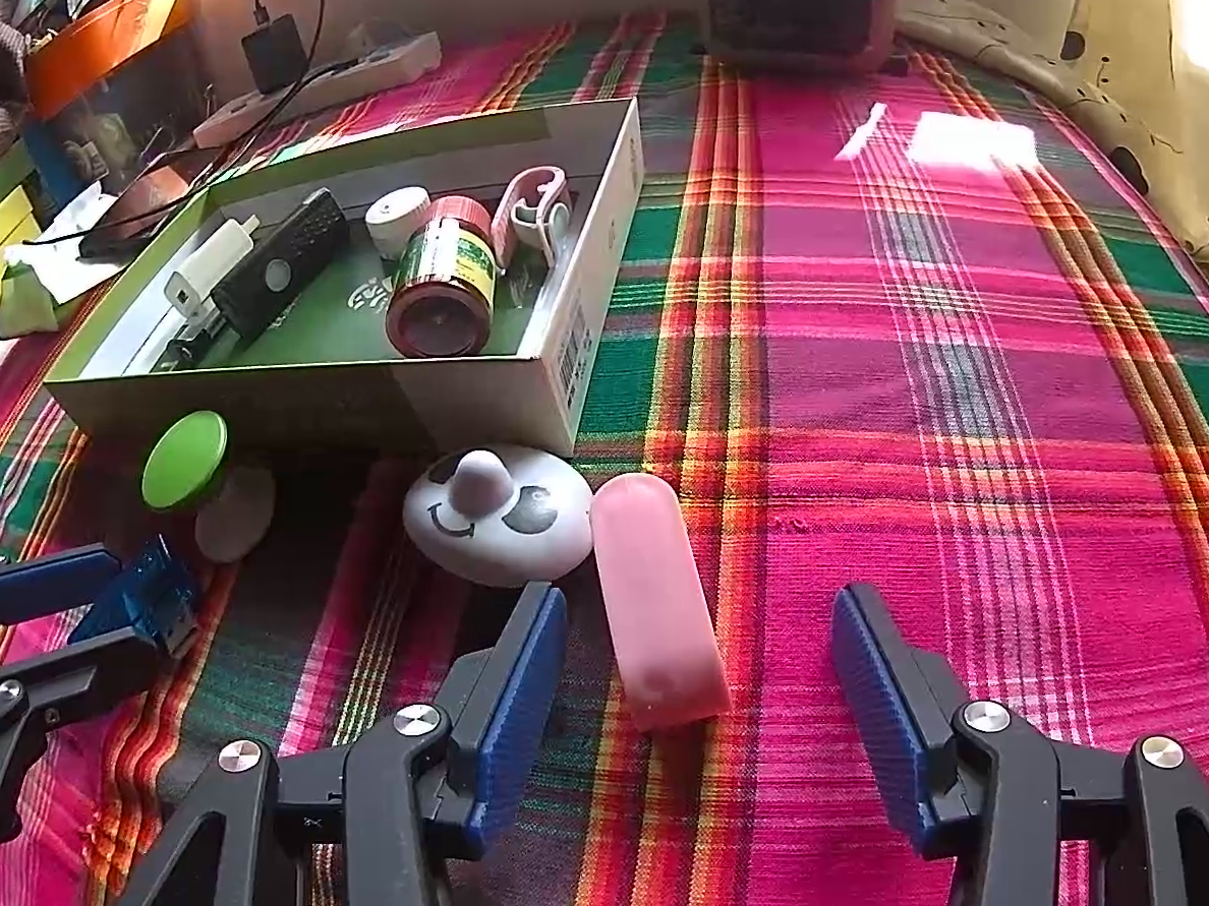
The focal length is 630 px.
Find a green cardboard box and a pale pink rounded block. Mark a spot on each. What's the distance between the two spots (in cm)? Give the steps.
Green cardboard box: pixel (321, 379), depth: about 13.7 cm
Pale pink rounded block: pixel (666, 650), depth: about 10.3 cm
Gap in the image plane: about 10.2 cm
Depth gap = 13.7 - 10.3 = 3.4 cm
Straight-line distance = sqrt(gap in the image plane^2 + depth gap^2) = sqrt(10.2^2 + 3.4^2) = 10.8 cm
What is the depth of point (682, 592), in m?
0.109
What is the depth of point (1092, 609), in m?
0.119
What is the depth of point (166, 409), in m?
0.153
